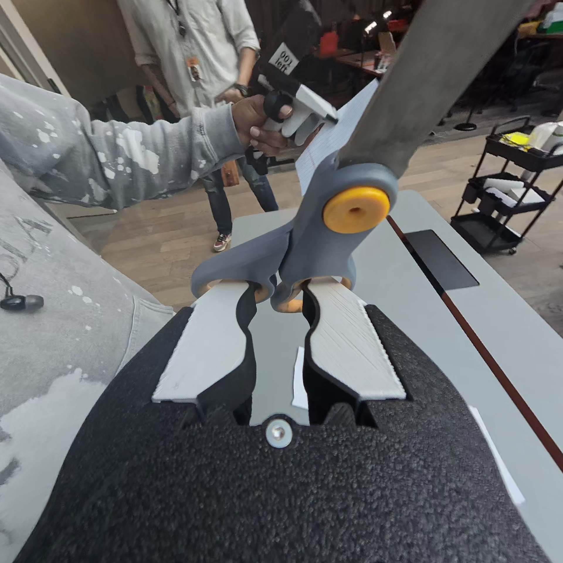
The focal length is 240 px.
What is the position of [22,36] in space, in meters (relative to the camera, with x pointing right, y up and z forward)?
(-2.006, 1.895, 1.829)

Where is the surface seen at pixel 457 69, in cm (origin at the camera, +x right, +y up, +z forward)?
(3.5, 4.2, 4.7)

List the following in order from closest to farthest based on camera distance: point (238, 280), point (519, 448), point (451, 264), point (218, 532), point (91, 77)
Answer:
point (218, 532)
point (238, 280)
point (519, 448)
point (451, 264)
point (91, 77)

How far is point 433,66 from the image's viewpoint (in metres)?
0.047

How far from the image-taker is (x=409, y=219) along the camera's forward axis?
84.3 cm

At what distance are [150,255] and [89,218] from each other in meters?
1.397

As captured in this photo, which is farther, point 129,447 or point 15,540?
point 15,540

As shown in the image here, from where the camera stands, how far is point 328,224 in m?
0.073

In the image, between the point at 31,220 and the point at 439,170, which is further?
the point at 439,170

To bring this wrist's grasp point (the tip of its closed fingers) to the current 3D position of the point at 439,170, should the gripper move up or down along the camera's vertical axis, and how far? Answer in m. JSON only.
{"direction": "up", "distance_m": 1.175}

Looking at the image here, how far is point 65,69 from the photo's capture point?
7.610 feet

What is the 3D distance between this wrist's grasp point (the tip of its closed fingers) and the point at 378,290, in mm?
567

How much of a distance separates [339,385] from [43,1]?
4.071m

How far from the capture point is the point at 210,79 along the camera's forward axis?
1.147 meters

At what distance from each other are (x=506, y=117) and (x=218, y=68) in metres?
4.254

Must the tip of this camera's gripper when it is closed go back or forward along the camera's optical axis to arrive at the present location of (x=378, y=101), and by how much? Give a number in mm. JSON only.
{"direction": "back", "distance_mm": 100}

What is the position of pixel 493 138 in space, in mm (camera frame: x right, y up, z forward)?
(1231, 830, 1369)

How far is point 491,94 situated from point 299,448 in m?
5.554

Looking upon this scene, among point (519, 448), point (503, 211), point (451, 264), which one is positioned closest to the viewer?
point (519, 448)

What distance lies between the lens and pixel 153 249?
2.219 meters

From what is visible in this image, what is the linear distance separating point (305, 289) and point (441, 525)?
77 millimetres

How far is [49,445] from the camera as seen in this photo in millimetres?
172

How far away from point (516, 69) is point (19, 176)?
536.5 cm

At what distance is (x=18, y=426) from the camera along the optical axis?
15.9 cm

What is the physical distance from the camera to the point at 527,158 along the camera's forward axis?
1204mm

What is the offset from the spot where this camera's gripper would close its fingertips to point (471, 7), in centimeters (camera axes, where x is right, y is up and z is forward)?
(3.3, 3.3, -11.2)

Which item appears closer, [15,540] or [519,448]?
[15,540]
